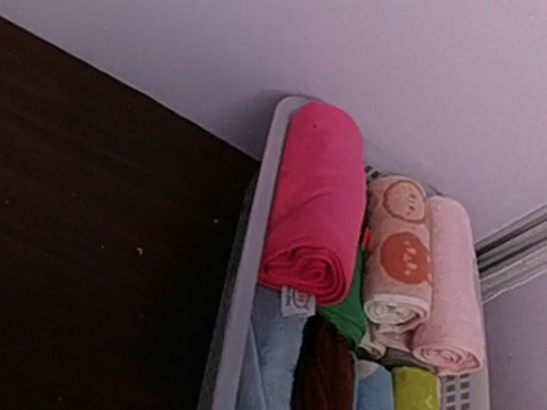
Question: Given 90 centimeters, is the point at <19, 54> nearer the camera than that? Yes or no?
Answer: yes

Question: Looking at this photo, what's the depth of the point at <278, 131>, in centimeters?
Answer: The point at <278, 131> sits 41 centimeters from the camera.

Question: From this vantage point, how far off is the point at <500, 89>, in centimeters?
Answer: The point at <500, 89> has a depth from the camera of 44 centimeters.

Question: quick check: the point at <72, 297> or the point at <503, 324> closer to cam?
Answer: Measured from the camera, the closer of the point at <72, 297> and the point at <503, 324> is the point at <72, 297>.

